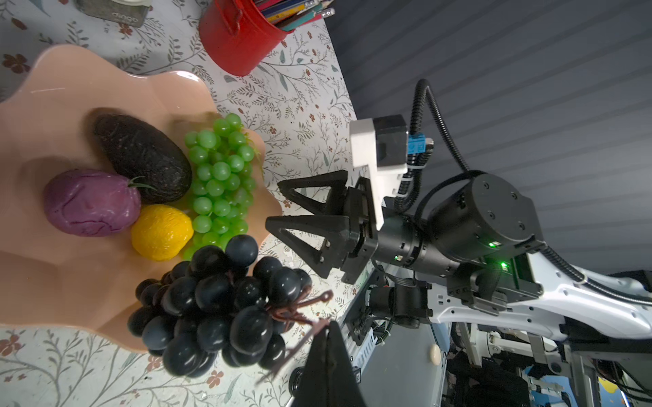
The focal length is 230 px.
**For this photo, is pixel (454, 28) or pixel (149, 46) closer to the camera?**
Pixel (149, 46).

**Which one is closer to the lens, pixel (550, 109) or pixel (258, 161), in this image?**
Pixel (258, 161).

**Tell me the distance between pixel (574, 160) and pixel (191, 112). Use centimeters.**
75 centimetres.

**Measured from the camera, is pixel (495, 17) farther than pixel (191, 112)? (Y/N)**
Y.

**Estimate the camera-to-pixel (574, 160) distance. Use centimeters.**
50 centimetres.

